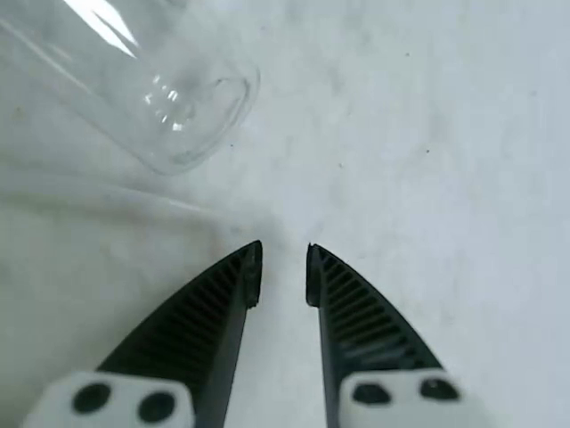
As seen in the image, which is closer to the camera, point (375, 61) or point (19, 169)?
point (19, 169)

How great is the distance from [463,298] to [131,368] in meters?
0.186

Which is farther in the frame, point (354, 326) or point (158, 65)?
point (158, 65)

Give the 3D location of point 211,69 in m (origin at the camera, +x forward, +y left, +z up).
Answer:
(0.149, 0.030, 0.054)

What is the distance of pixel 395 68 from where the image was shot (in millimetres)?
190

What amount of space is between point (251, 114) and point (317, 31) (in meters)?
0.048

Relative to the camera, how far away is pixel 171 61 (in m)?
0.143

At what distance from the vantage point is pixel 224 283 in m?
0.114

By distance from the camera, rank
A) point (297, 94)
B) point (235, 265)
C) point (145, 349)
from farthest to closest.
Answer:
point (297, 94), point (235, 265), point (145, 349)

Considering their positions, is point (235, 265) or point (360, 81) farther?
point (360, 81)

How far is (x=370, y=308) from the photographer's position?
103 millimetres

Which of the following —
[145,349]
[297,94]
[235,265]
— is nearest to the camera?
[145,349]

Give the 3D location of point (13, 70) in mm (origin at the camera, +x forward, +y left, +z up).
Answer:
(127, 89, 46)

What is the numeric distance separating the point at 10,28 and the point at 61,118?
1.21 inches

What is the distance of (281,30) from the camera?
0.556 ft

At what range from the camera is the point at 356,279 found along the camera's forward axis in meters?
0.113

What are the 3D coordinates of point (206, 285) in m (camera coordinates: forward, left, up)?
(0.113, 0.024, -0.020)

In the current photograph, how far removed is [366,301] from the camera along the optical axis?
0.105 metres

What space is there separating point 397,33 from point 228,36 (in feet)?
0.271

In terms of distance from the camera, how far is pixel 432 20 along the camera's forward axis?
0.193 meters

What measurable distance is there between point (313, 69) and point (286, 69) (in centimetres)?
1.3

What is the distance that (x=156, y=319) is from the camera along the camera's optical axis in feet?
0.323
